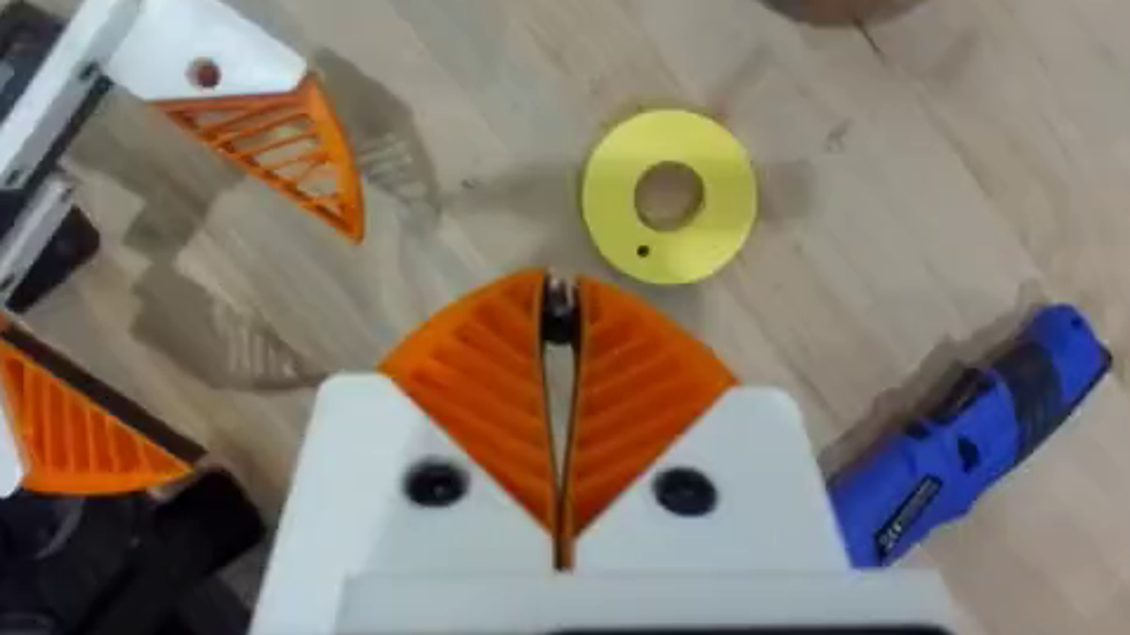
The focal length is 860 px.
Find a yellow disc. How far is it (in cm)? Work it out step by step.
Location: (673, 256)
Edges: (583, 197), (756, 197)
Apparent size = 756 - 583 = 173 px
True size: about 8.7 cm
Depth = focal length * true size / apparent size = 860 * 8.7 / 173 = 43.2 cm
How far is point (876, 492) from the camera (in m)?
0.432
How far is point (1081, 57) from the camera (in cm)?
44.6
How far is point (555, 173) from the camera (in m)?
0.447
